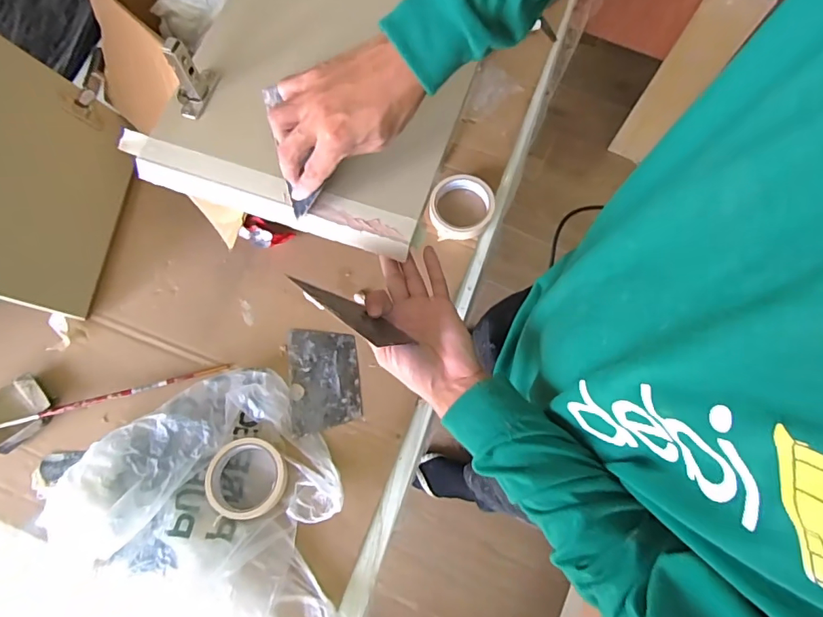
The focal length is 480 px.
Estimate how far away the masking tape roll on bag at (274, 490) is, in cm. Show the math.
Edges: (246, 437), (246, 520)
Real span ≈ 10.5 cm
Span in pixels = 520 - 437 = 83 px
Depth = focal length * real span / span in pixels = 480 * 10.5 / 83 = 60.7 cm
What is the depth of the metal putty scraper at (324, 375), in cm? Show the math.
Edges: (319, 330), (319, 432)
Real span ≈ 14.1 cm
Span in pixels = 432 - 330 = 102 px
Depth = focal length * real span / span in pixels = 480 * 14.1 / 102 = 66.4 cm
